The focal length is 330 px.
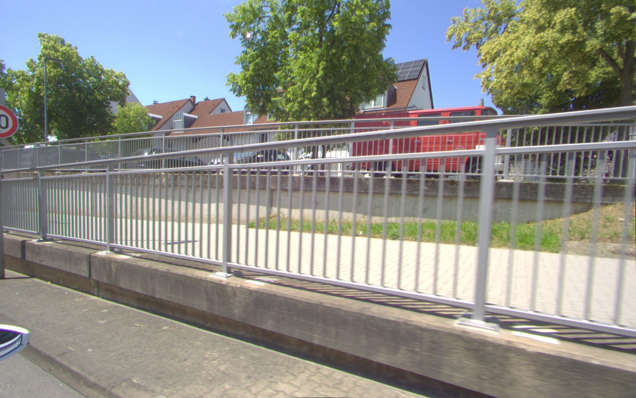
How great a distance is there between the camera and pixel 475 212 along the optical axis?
22.2 ft

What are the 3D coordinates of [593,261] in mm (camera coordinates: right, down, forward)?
(3659, 720, 4323)

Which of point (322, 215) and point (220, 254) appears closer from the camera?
point (220, 254)

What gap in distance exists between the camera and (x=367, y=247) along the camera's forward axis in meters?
5.41

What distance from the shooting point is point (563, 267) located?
4.00m

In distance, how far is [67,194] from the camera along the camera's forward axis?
5430 millimetres

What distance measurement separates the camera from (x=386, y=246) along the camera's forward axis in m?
5.56

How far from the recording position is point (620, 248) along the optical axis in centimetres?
523

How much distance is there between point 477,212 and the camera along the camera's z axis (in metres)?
6.72

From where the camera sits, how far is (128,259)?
13.7 ft

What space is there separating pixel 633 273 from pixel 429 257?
87.3 inches

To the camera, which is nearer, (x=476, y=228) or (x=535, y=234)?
(x=535, y=234)

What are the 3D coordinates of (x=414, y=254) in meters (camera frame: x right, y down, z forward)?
(1.44, 0.71, 4.83)

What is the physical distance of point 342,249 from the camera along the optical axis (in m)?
5.29

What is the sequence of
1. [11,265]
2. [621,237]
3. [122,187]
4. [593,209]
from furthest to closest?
[11,265] > [593,209] > [621,237] > [122,187]

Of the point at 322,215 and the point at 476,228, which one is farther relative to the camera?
the point at 322,215

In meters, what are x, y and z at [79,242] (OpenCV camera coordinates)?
(-4.14, 0.63, 5.64)

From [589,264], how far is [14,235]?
9694mm

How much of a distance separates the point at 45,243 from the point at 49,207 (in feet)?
2.11

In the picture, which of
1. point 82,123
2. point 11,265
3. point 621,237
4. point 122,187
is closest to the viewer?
point 122,187

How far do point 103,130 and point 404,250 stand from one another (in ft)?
68.0

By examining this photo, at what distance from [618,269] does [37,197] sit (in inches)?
363

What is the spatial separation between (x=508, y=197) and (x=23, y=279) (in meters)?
9.28
